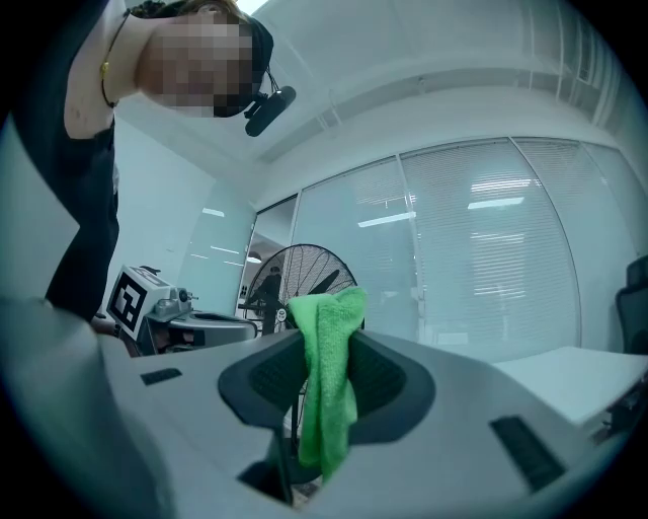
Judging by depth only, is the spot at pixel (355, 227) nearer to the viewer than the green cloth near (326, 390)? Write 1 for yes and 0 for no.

0

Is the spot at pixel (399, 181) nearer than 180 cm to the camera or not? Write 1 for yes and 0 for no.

1

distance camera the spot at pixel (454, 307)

64.7 cm

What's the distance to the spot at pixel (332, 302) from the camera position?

10.7 cm

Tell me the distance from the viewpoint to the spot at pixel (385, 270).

93.9 cm

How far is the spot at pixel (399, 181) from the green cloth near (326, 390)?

131.1 cm

